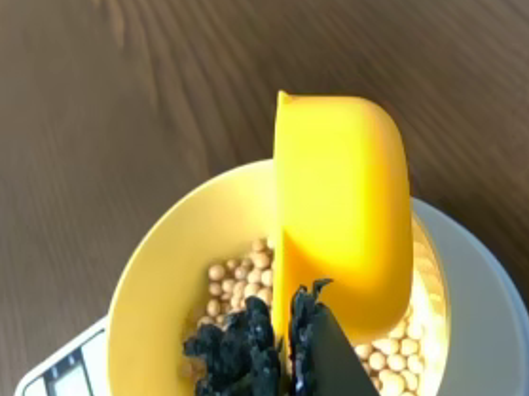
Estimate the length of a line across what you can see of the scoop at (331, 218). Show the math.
True size ≈ 2.9 cm
Edges: (279, 218), (410, 218)
Apparent size = 410 - 279 = 131 px
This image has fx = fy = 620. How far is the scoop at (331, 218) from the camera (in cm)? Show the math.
Depth = focal length · true size / apparent size = 620 · 2.9 / 131 = 13.7 cm
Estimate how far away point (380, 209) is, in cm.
13.1
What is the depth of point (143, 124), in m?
0.392
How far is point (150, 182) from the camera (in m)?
0.362
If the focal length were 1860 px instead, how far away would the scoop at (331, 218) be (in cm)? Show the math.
Depth = focal length · true size / apparent size = 1860 · 2.9 / 131 = 41.2 cm
